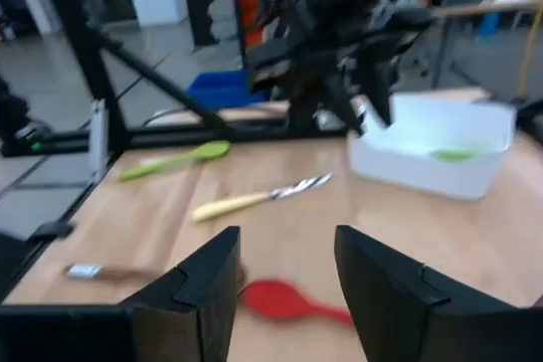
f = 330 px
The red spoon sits 9.4 in from the gripper's fingertips.
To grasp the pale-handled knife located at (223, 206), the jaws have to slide left.
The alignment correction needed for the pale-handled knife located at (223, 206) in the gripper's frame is 2.2 in to the left and 5.4 in down.
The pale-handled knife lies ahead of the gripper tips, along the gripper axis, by 12.6 in.
